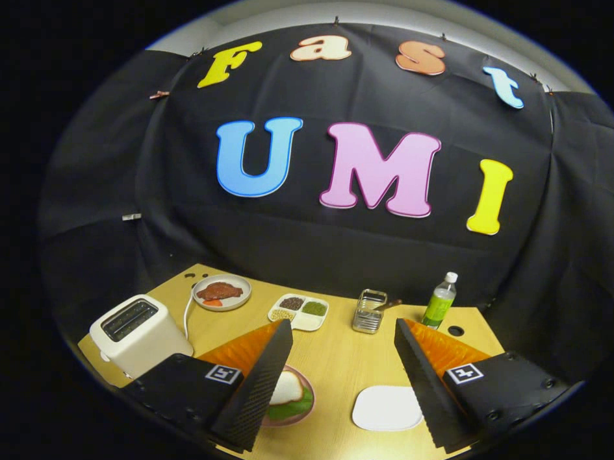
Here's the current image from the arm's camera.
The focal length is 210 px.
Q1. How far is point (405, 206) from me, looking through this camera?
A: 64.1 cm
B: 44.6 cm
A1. A

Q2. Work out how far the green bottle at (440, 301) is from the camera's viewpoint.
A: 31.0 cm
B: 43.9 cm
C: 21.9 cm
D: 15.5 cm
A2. B

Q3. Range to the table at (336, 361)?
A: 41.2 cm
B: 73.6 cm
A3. A

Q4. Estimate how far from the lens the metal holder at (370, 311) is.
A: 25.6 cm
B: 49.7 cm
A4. B

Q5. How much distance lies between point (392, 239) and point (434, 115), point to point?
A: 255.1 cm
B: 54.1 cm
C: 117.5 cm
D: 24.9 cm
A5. B

